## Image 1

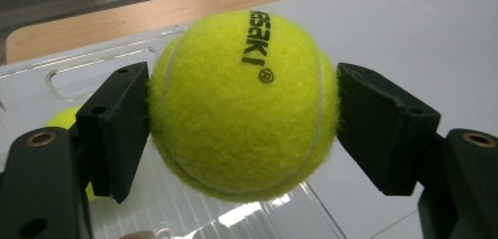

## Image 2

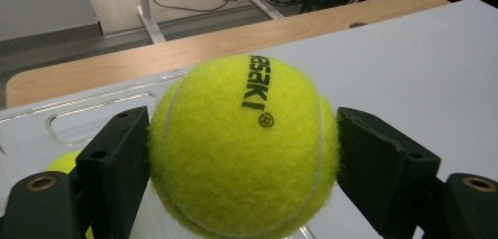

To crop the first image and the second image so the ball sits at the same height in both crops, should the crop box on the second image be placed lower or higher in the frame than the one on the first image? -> lower
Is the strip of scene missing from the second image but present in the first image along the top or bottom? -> bottom
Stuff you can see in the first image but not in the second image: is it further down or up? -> down
